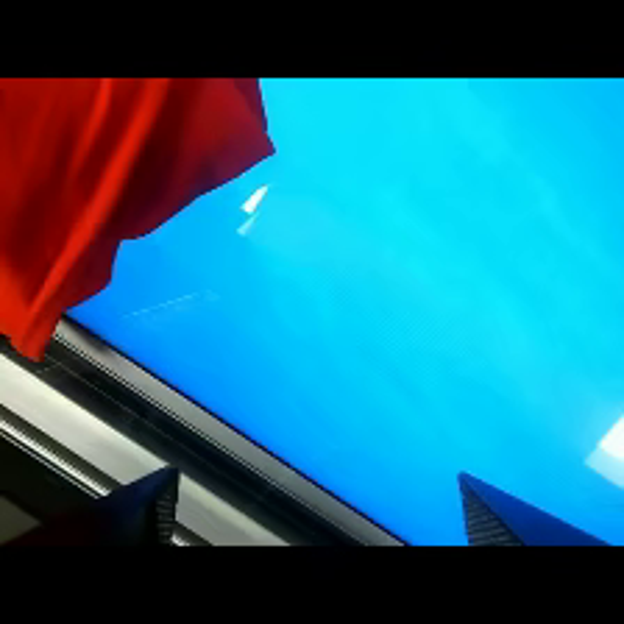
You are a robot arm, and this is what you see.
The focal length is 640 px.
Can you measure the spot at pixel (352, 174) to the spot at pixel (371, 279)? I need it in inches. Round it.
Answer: 2 inches
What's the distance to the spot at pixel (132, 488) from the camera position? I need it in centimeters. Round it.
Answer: 14 centimeters
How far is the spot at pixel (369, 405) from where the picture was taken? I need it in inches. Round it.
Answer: 12 inches
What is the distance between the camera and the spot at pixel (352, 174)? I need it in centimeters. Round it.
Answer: 29 centimeters
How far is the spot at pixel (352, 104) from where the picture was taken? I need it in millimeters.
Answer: 279 millimeters
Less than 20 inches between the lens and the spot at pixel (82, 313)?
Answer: Yep
